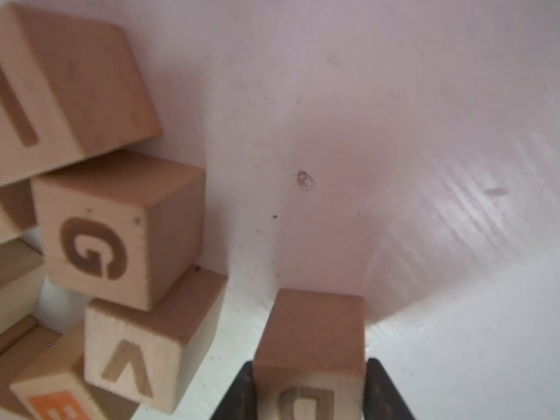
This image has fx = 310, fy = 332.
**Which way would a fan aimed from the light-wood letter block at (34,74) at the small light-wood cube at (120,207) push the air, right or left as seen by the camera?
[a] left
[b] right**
[b]

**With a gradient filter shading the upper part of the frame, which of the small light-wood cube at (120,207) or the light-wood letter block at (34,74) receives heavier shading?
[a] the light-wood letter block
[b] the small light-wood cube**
[a]

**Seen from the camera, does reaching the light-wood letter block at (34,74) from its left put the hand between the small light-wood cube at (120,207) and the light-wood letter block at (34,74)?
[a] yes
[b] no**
[b]

